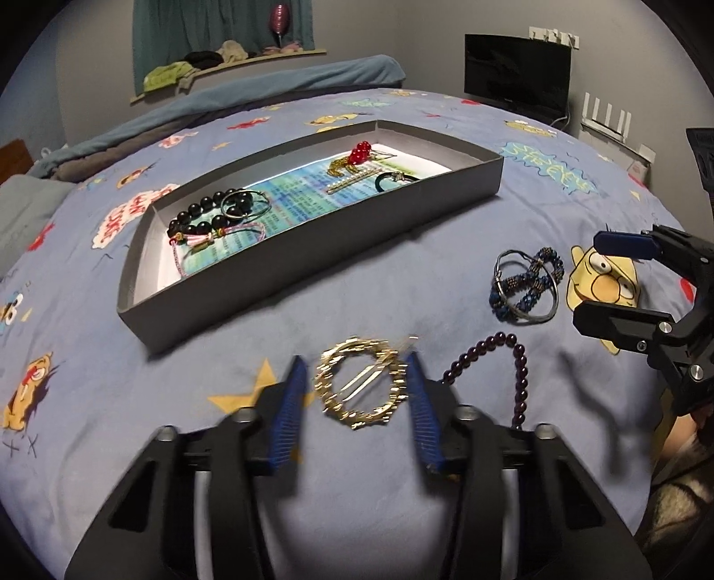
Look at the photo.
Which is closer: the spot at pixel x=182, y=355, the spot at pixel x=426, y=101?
Of the spot at pixel x=426, y=101 and the spot at pixel x=182, y=355, the one nearer the lens is the spot at pixel x=182, y=355.
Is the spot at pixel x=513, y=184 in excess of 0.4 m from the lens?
no
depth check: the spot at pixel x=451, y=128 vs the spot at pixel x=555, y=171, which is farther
In terms of distance to the camera, between the spot at pixel x=451, y=128 and the spot at pixel x=555, y=171 the larger belongs to the spot at pixel x=451, y=128.
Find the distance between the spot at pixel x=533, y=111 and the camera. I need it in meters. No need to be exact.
The distance between the camera and the spot at pixel x=533, y=111 comes out to 1.00 m.
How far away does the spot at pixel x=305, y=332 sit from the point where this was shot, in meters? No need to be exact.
The range from the camera to the spot at pixel x=305, y=332 is 0.13 m.
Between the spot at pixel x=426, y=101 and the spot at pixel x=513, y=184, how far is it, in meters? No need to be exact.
Measured in 3D, the distance from the spot at pixel x=513, y=184 to the spot at pixel x=426, y=101 is 0.66 m.
